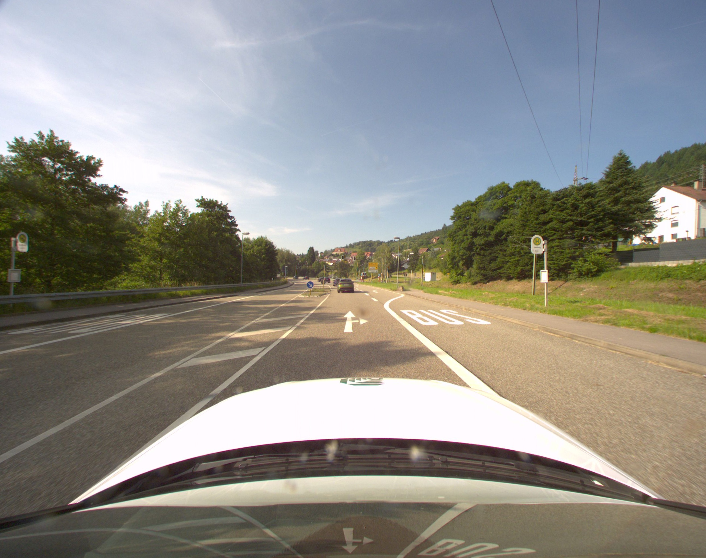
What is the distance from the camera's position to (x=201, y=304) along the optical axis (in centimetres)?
1739

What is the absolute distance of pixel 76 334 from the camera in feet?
26.7

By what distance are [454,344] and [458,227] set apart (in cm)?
5478

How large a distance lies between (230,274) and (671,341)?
3617 cm

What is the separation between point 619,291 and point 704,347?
1094 inches

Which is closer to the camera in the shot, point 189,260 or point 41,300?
point 41,300

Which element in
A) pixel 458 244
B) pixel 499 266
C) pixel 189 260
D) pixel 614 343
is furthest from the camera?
pixel 458 244

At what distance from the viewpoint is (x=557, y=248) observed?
35235 mm

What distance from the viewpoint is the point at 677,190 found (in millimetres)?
50430

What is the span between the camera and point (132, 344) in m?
6.62

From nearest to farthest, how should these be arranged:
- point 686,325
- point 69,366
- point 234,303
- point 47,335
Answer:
point 69,366, point 686,325, point 47,335, point 234,303

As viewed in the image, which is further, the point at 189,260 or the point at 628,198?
the point at 628,198

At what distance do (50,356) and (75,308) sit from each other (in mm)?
9493

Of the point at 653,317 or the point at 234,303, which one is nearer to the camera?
the point at 653,317

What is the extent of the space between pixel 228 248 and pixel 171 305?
19.8 metres

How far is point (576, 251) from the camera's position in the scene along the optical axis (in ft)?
106

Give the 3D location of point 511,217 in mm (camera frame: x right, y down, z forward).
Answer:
(27627, -10675, 47511)

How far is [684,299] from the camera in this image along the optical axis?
20523mm

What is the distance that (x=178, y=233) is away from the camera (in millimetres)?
27041

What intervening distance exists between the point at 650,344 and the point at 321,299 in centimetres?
1712

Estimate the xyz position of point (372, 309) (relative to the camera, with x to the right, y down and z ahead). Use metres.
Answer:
(0.72, 1.59, 13.03)

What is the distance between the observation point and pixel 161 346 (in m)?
6.41

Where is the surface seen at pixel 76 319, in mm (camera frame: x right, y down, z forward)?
(-11645, 1700, 10935)
